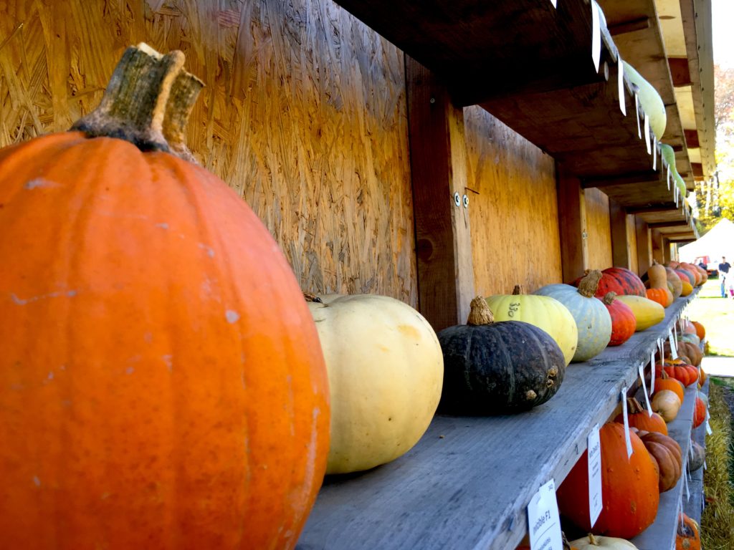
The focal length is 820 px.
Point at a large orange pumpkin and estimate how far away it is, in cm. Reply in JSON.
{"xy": [616, 487], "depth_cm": 163.1}
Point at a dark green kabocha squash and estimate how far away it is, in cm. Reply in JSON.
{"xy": [497, 364], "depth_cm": 120.4}
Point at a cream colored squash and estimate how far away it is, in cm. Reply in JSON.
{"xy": [377, 377], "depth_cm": 97.5}
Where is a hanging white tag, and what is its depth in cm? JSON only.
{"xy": [594, 474], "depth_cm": 135.3}
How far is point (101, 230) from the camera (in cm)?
71.3
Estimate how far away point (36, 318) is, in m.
0.689
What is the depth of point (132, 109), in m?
0.776
